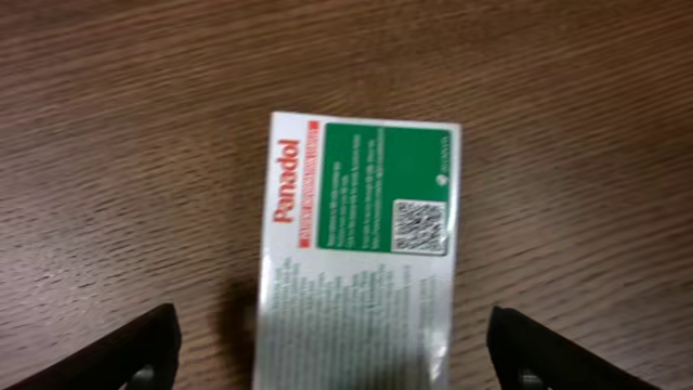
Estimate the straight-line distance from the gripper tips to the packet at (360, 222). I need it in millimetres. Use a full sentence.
The packet lies roughly 28 mm from the fingertips.

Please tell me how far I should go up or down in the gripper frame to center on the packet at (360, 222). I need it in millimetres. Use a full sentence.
Go 26 mm up.

